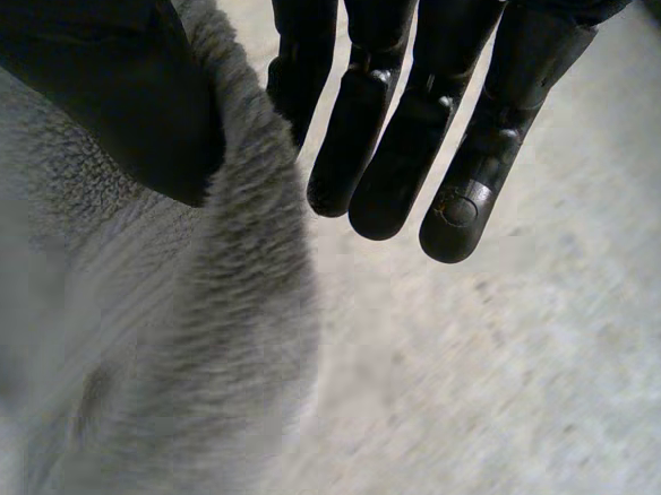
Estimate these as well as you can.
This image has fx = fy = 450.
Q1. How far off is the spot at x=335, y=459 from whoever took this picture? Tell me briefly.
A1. Its depth is about 53.0 centimeters.

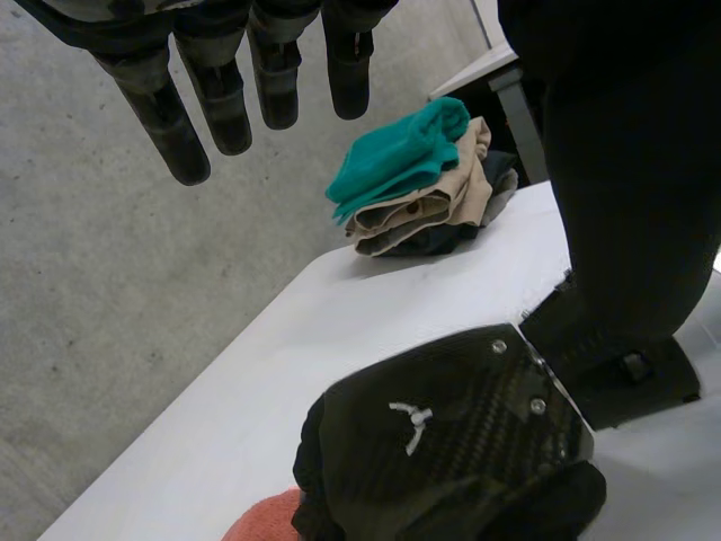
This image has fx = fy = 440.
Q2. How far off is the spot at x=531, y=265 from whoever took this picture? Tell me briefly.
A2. Its depth is about 51.1 centimeters.

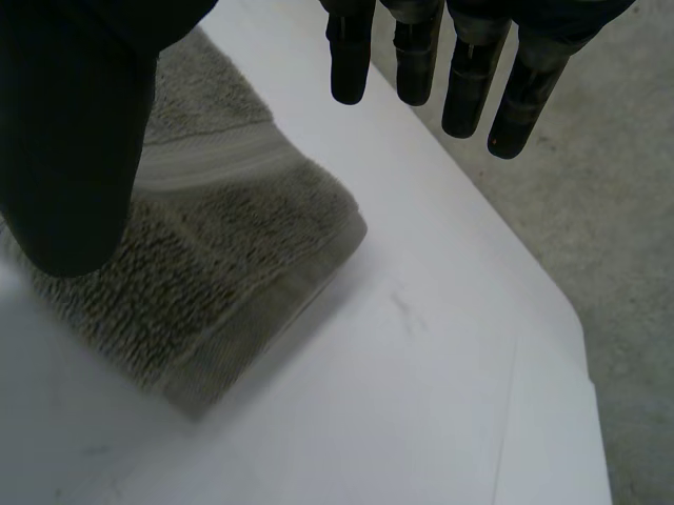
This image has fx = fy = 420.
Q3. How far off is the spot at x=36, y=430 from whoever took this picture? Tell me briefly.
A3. Its depth is about 11.7 centimeters.

